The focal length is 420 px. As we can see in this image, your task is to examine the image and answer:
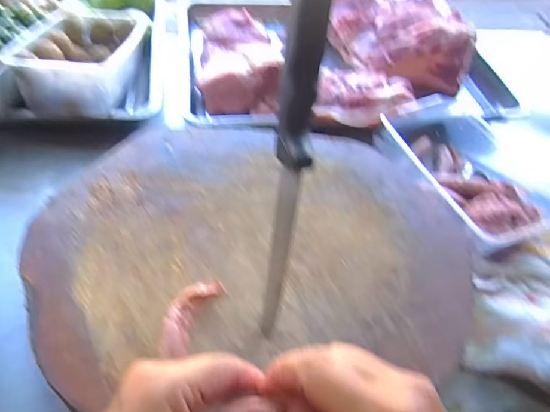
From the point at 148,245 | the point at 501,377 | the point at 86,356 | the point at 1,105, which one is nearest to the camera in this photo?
the point at 86,356

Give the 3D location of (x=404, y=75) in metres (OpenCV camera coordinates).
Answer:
(0.234, -0.238, 0.797)

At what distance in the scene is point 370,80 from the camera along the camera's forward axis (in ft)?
2.423

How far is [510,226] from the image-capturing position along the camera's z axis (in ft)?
1.835

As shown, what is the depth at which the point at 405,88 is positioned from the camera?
735 mm

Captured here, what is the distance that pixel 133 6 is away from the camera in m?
0.793

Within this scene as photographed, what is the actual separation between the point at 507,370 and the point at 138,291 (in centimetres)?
40.8

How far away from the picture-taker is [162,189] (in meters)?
0.490

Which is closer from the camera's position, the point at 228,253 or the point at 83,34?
the point at 228,253

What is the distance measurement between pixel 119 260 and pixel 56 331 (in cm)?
8.8

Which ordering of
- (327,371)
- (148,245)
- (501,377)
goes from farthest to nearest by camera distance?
(501,377) > (148,245) > (327,371)

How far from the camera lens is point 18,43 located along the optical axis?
59.8cm

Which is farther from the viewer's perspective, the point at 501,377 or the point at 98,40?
the point at 98,40

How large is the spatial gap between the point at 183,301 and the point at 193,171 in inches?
7.11

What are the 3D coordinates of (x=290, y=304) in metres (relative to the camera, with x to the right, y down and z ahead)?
(0.015, 0.097, 0.422)

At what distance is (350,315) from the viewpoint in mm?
426

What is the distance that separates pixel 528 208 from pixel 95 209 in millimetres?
553

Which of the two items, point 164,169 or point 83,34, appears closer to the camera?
point 164,169

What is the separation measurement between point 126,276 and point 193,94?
16.02 inches

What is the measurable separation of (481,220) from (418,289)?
0.547 feet

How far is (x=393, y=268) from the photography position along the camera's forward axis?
46.8 centimetres

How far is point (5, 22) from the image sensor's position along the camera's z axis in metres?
0.639

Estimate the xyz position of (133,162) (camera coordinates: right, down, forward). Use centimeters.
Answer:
(-17.3, -5.3, 50.4)
